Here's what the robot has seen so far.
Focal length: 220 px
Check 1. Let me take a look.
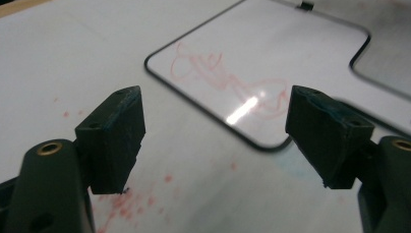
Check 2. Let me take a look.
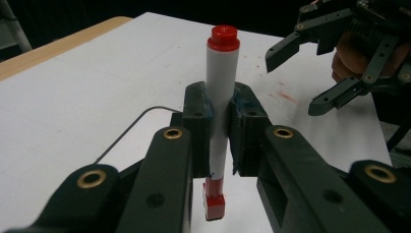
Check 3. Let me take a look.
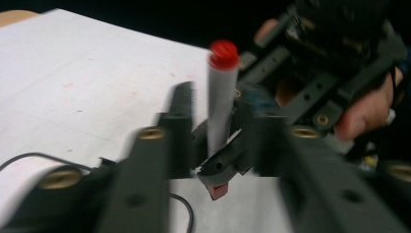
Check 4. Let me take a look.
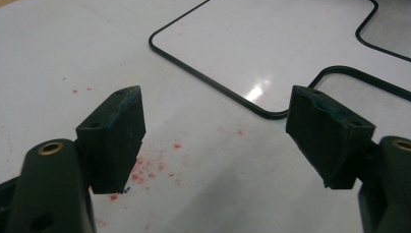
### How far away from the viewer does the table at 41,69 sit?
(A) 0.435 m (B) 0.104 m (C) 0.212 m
C

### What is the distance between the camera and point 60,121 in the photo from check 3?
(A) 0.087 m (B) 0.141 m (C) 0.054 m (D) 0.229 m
D

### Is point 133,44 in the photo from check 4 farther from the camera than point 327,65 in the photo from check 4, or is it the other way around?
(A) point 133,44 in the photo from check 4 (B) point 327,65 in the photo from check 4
A

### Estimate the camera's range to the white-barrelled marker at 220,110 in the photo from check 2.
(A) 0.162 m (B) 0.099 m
B

